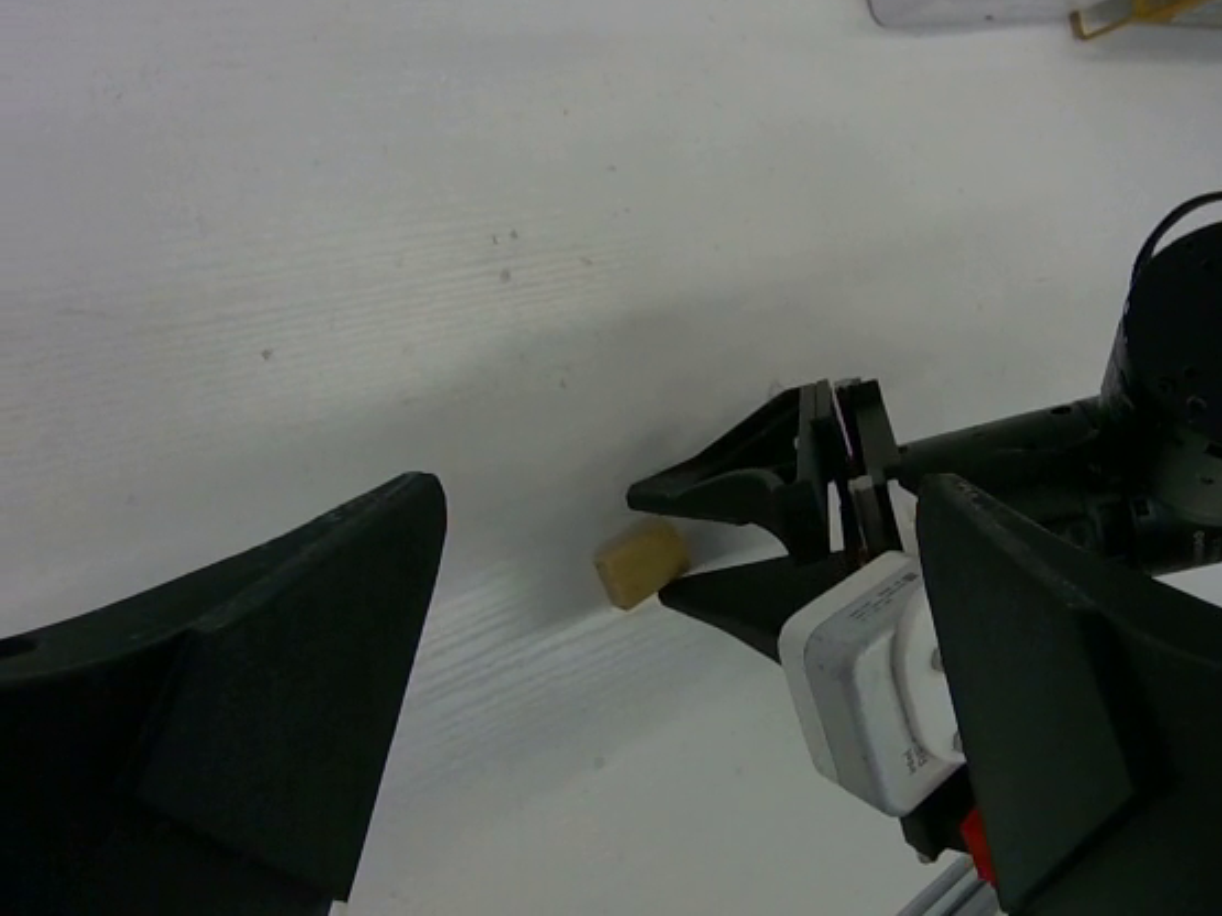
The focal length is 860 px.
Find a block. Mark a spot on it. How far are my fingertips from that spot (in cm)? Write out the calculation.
Where the fingertips would meet: pixel (676, 493), depth ≈ 14.9 cm
Block: pixel (641, 564), depth ≈ 32.7 cm
Ahead = object depth − fingertip depth = 32.7 − 14.9 = 17.8 cm
Right of the fingertips ≈ -2.0 cm
Down from the fingertips ≈ 4.7 cm
Straight-line distance = √(ahead² + right² + down²) = √(17.8² + (-2.0)² + 4.7²) = 18.5 cm
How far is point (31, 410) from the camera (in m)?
0.23
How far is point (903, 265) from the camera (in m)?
0.44
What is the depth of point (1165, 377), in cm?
17.9
